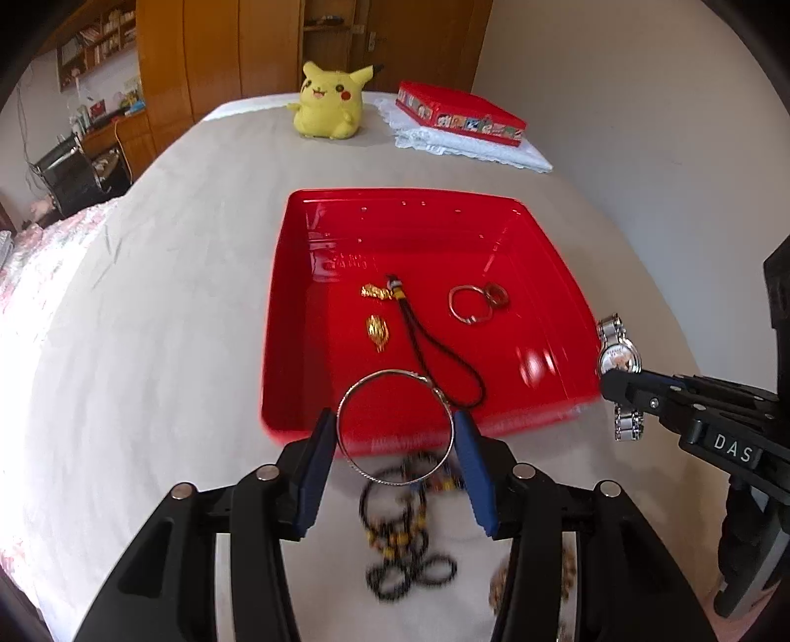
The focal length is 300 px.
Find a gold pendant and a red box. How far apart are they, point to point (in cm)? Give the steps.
Gold pendant: pixel (376, 328), depth ≈ 26.1 cm
Red box: pixel (451, 110), depth ≈ 46.8 cm
Difference in the image plane ≈ 45.5 cm
Depth difference = 46.8 − 26.1 = 20.7 cm
Straight-line distance = √(difference in the image plane² + depth difference²) = √(45.5² + 20.7²) = 50.0 cm
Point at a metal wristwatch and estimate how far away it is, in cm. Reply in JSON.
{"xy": [618, 353], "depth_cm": 14.1}
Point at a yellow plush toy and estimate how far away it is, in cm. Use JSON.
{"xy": [327, 110], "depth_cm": 41.3}
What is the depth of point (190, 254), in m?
0.286
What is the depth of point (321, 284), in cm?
28.5
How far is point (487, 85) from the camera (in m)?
1.632
